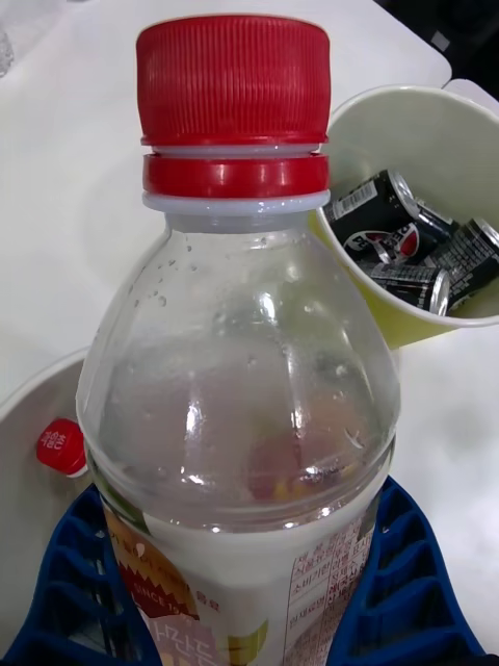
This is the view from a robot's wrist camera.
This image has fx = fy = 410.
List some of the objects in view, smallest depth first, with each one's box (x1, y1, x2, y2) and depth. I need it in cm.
1. red bottle cap: [36, 418, 86, 477]; 26.8 cm
2. white bucket: [0, 350, 89, 659]; 28.5 cm
3. black soda can: [359, 261, 450, 315]; 33.2 cm
4. black soda can: [424, 217, 499, 310]; 35.3 cm
5. black soda can: [323, 170, 420, 259]; 36.3 cm
6. yellow bucket: [310, 86, 499, 349]; 38.5 cm
7. black soda can: [415, 197, 459, 242]; 40.4 cm
8. black soda can: [371, 221, 440, 264]; 40.4 cm

